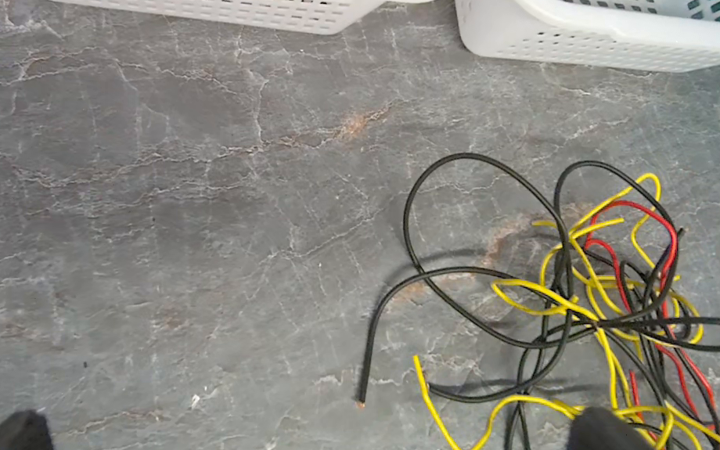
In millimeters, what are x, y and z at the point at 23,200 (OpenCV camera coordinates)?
(-179, -12, 263)

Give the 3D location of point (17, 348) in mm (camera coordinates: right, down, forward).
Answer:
(-169, 56, 252)

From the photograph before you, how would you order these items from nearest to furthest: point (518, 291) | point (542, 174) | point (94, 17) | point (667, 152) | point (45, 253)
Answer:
point (45, 253)
point (94, 17)
point (518, 291)
point (542, 174)
point (667, 152)

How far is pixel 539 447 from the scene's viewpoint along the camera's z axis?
335mm

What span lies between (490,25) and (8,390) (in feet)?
1.051

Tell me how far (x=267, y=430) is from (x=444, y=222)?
0.153m

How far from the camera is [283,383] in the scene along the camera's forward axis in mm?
292

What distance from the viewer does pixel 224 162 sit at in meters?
0.302

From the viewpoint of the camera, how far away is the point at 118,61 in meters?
0.291

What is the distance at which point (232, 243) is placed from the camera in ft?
0.969

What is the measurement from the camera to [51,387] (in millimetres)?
255

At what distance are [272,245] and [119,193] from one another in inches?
3.53

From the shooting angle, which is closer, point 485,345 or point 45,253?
point 45,253

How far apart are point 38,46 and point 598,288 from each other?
1.180 ft

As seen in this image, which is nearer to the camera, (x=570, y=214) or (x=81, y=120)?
(x=81, y=120)

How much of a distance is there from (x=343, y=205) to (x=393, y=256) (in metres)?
0.041

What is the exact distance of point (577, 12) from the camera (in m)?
0.267

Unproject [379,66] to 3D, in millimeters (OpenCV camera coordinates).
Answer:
(12, -101, 348)

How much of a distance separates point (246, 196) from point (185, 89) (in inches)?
2.81

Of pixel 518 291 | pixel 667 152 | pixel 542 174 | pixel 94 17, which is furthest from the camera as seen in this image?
pixel 667 152

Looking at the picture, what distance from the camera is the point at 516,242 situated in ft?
1.168

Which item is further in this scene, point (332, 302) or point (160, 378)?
point (332, 302)

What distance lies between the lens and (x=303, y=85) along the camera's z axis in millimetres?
327
